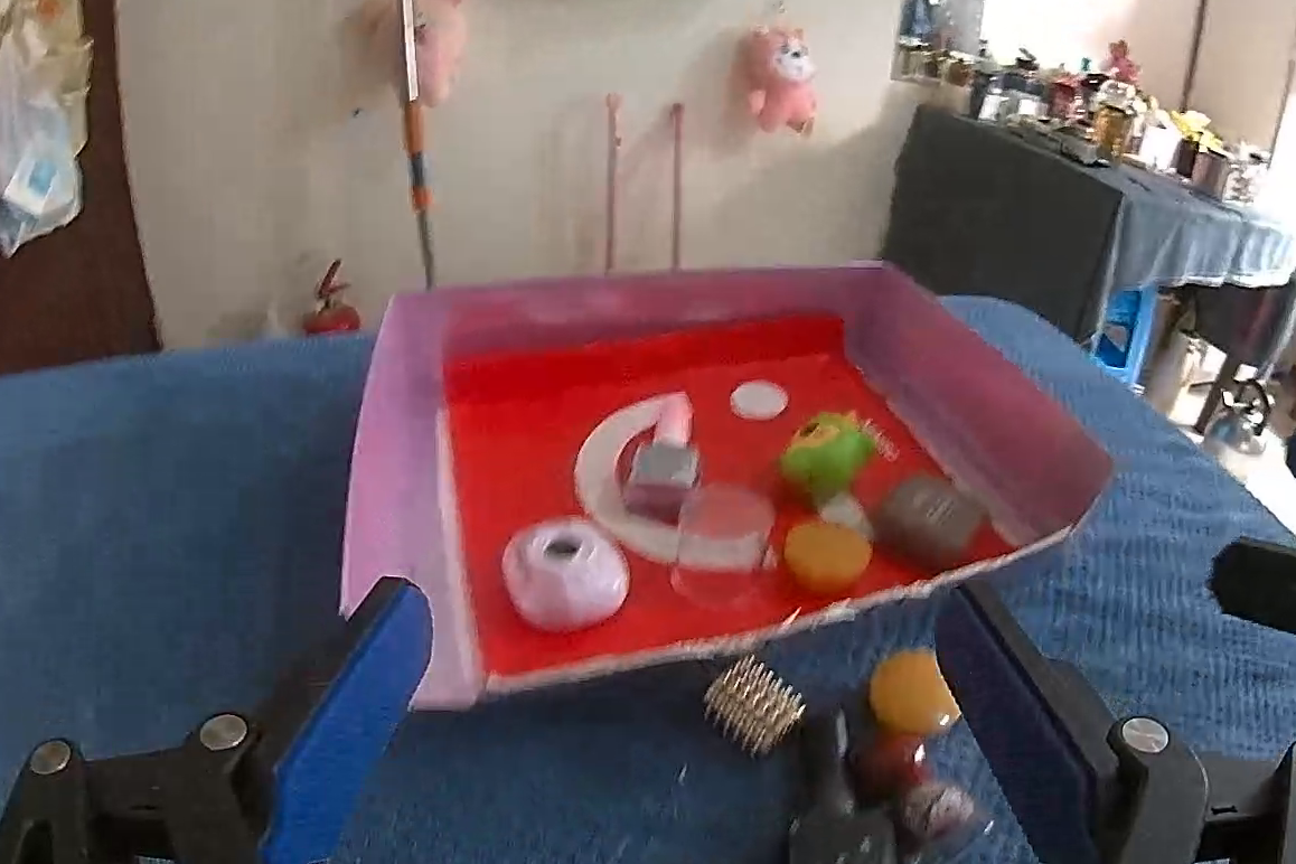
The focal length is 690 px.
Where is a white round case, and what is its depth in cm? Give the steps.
Location: (566, 576)
Edges: (506, 589), (627, 562)
Size in the image = √((627 - 506)² + (589 - 562)²) = 124 px
Physical size ≈ 4.8 cm
Depth = focal length × physical size / size in the image = 690 × 4.8 / 124 = 26.7 cm
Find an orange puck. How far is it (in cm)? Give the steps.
Location: (829, 554)
Edges: (783, 547), (867, 570)
Size in the image = √((867 - 783)² + (570 - 547)²) = 87 px
Physical size ≈ 3.7 cm
Depth = focal length × physical size / size in the image = 690 × 3.7 / 87 = 29.3 cm
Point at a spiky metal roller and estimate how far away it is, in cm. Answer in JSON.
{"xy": [754, 700], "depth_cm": 21.7}
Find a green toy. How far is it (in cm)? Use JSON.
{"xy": [825, 454], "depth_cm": 32.0}
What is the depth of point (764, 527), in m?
0.27
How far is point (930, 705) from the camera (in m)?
0.22
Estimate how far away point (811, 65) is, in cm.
132.7
